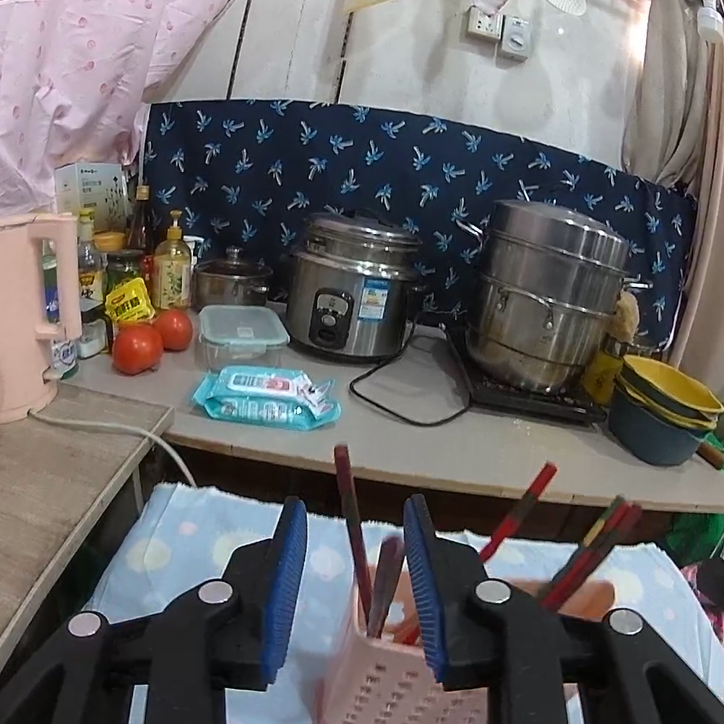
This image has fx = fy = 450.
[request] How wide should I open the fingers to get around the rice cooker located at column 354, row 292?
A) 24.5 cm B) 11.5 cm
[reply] A)
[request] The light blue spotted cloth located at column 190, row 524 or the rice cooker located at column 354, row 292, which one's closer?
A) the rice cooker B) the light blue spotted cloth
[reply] B)
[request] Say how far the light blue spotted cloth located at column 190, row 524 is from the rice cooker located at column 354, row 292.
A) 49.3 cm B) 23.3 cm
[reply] A)
